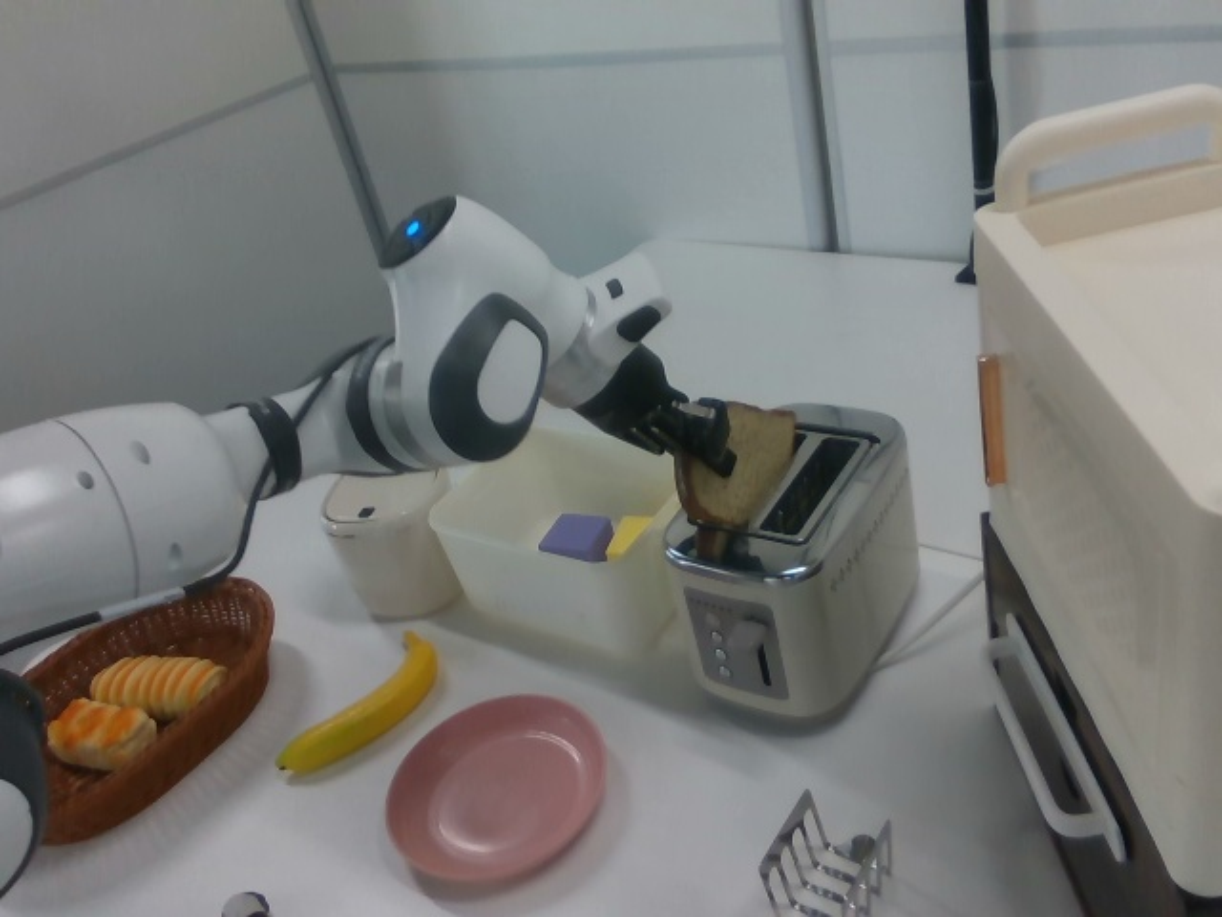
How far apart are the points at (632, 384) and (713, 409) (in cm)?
7.1
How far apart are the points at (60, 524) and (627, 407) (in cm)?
43.6
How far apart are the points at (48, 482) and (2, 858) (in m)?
0.17
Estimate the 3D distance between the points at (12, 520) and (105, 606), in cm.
6.5
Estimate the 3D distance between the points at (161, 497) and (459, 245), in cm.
26.9
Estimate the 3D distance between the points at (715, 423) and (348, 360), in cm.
28.2
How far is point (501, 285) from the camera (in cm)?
77.7
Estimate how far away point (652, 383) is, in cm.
88.7
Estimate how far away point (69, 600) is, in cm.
56.1
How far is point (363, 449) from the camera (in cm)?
80.5
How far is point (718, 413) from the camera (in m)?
0.90
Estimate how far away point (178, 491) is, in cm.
58.8
